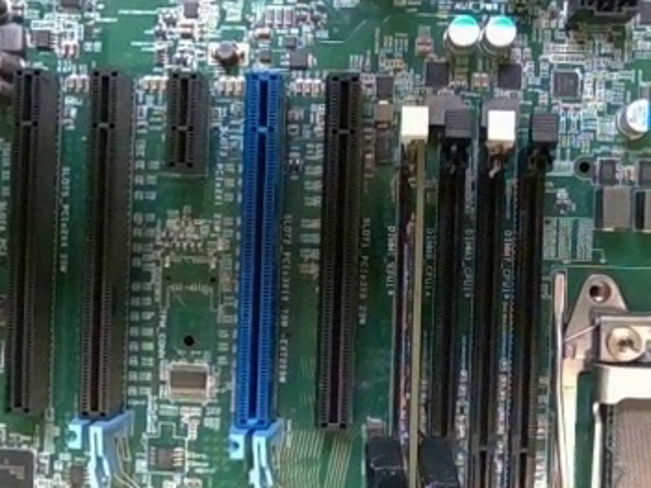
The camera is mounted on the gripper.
**Question:** Please report the distance between the lens and point 592,351. Give it in mm. Format: JSON
**Answer:** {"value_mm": 184}

**Question:** Estimate depth: point 223,436. Give it in mm. Format: JSON
**Answer:** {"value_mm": 194}

**Question:** 370 mm: is point 574,464 farther than that from the camera? Format: JSON
**Answer:** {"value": false}

**Question:** how far apart point 364,329 and point 577,58
Give it in mm. Format: JSON
**Answer:** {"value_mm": 90}

**Question:** Between point 499,282 and point 223,436, how far is it in mm? Format: JSON
**Answer:** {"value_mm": 83}

**Question:** what depth is point 577,58 at
Give it in mm. Format: JSON
**Answer:** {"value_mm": 188}

